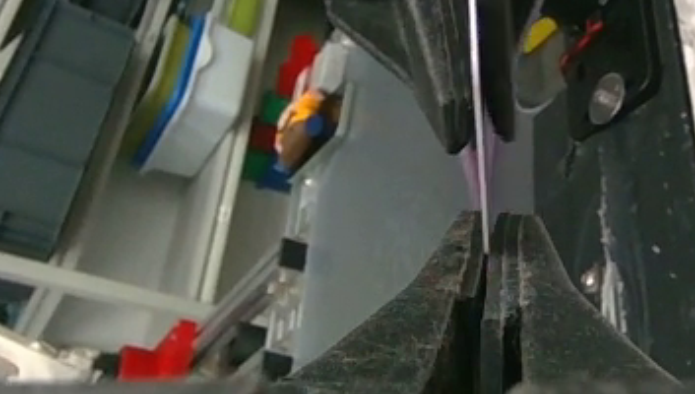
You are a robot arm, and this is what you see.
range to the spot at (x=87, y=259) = 2.31 metres
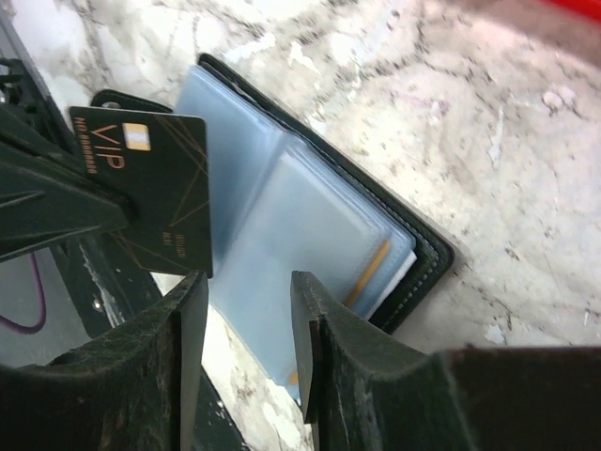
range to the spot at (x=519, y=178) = 0.13 metres
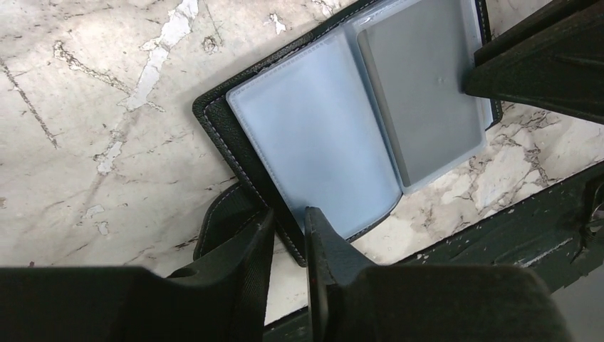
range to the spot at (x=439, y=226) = 0.21 metres
